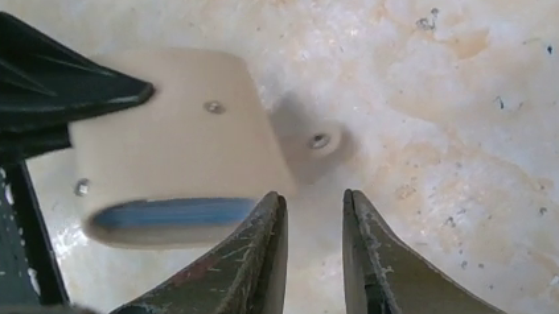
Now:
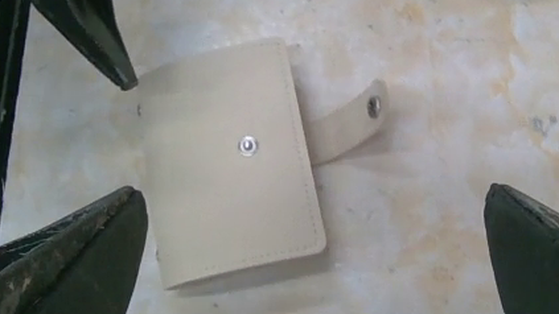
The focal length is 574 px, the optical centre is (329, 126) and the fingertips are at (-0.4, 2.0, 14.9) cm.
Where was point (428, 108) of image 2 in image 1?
[332, 65]
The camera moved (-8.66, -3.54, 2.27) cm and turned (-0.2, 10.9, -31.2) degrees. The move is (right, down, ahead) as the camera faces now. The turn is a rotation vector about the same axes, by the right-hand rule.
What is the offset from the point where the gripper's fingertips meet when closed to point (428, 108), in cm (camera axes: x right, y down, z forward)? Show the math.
Same point in image 1: (332, 65)
Lens distortion: small
With the camera's turn undone = (332, 65) rotated by (0.2, -10.9, 31.2) degrees = (259, 44)
Parallax in x = 259 − 428 = -169 px
Pixels from centre = 259 − 329 = -70 px
Depth = (focal length × move right − pixels from centre × move ahead) / parallax = (574 × (-8.66) − (-70) × 2.27) / (-169) = (-4970.84 − (-158.9)) / (-169) = -4811.94 / (-169) = 28.5 cm
Right of the camera = (x − centre x) × depth / focal length = (428 − 329) × 28.5 / 574 = 4.9 cm
Down from the camera = (y − centre y) × depth / focal length = (108 − 126) × 28.5 / 574 = -0.9 cm
Offset = (right, down, depth) − fingertips = (4.9, -0.9, 28.5) − (-0.4, 2.0, 14.9) = (5.3, -2.9, 13.6) cm
If I closed now, would that point be between the fingertips? no
